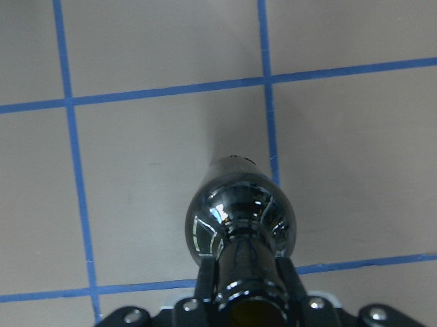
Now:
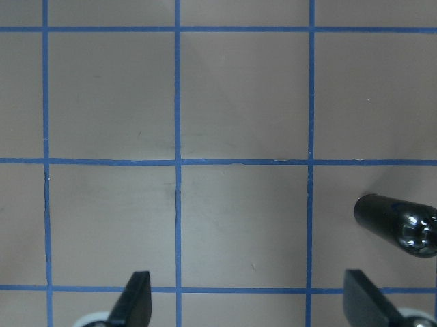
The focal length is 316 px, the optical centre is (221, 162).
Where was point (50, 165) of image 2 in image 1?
[101, 296]
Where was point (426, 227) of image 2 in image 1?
out of view
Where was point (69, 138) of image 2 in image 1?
[124, 256]
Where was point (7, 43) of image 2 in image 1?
[14, 127]
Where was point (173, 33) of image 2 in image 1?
[261, 87]
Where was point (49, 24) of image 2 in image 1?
[74, 95]
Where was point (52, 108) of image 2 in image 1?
[93, 216]
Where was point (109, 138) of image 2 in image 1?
[182, 250]
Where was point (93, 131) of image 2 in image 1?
[158, 243]
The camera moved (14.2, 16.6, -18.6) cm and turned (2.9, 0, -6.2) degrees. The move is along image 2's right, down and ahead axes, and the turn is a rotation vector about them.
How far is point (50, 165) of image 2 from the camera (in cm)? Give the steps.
Same point in image 1: (101, 296)
Lens distortion: small
Corrected for the turn = (101, 296) rotated by (-2.9, 0, 6.2) degrees = (83, 301)
Disparity in y = 301 - 165 = 136 px
Pixels from centre = 301 - 162 = 139 px
Depth = (focal length * move down - pixels from centre * move ahead) / disparity = (316 * 16.6 - 139 * (-18.6)) / 136 = (5245.6 - (-2585.4)) / 136 = 7831 / 136 = 57.6 cm
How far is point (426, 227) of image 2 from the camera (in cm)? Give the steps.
Same point in image 1: out of view, so can't triangulate
Depth by eye ≈ 40.5 cm
